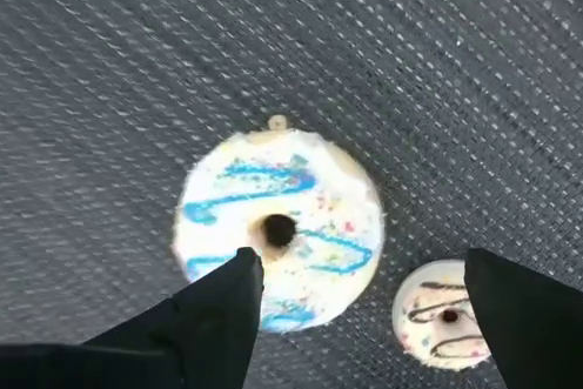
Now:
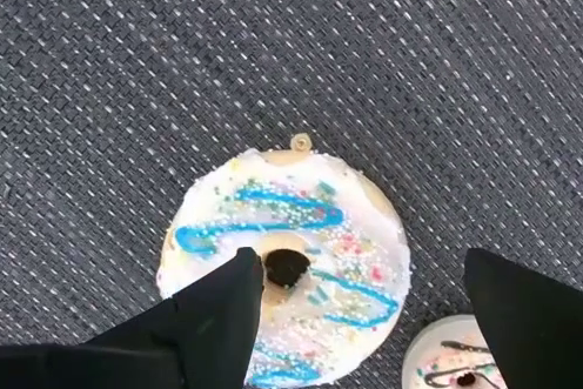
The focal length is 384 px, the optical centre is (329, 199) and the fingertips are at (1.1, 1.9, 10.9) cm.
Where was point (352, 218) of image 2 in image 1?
[323, 182]
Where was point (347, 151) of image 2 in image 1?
[322, 125]
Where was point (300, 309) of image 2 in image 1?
[291, 263]
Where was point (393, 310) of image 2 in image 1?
[368, 257]
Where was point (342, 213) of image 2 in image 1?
[314, 178]
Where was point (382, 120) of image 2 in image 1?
[351, 96]
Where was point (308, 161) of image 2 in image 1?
[283, 138]
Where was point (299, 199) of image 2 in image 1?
[275, 170]
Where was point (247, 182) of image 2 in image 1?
[233, 161]
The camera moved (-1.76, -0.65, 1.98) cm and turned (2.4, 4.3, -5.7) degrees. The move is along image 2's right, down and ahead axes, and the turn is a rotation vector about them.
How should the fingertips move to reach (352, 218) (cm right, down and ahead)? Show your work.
In image 1: (323, 182)
Lens distortion: small
Without the rotation = (323, 182) rotated by (-2.4, -4.3, 5.7) degrees = (295, 196)
Parallax in x = 295 - 352 = -57 px
Pixels from centre = 295 - 329 = -34 px
Depth = (focal length * move right - pixels from centre * move ahead) / parallax = (384 * (-1.76) - (-34) * 1.98) / (-57) = (-675.84 - (-67.32)) / (-57) = -608.52 / (-57) = 10.7 cm
Right of the camera = (x - centre x) * depth / focal length = (352 - 329) * 10.7 / 384 = 0.6 cm
Down from the camera = (y - centre y) * depth / focal length = (218 - 199) * 10.7 / 384 = 0.5 cm
Offset = (right, down, depth) - fingertips = (0.6, 0.5, 10.7) - (1.1, 1.9, 10.9) = (-0.5, -1.4, -0.2) cm
Is that point where the fingertips would close? maybe
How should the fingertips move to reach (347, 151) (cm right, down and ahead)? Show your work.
In image 1: (322, 125)
Lens distortion: small
Without the rotation = (322, 125) rotated by (-2.4, -4.3, 5.7) degrees = (300, 140)
Parallax in x = 300 - 347 = -47 px
Pixels from centre = 300 - 329 = -29 px
Depth = (focal length * move right - pixels from centre * move ahead) / parallax = (384 * (-1.76) - (-29) * 1.98) / (-47) = (-675.84 - (-57.42)) / (-47) = -618.42 / (-47) = 13.2 cm
Right of the camera = (x - centre x) * depth / focal length = (347 - 329) * 13.2 / 384 = 0.6 cm
Down from the camera = (y - centre y) * depth / focal length = (151 - 199) * 13.2 / 384 = -1.6 cm
Offset = (right, down, depth) - fingertips = (0.6, -1.6, 13.2) - (1.1, 1.9, 10.9) = (-0.5, -3.5, 2.3) cm
Is that point where the fingertips would close? no
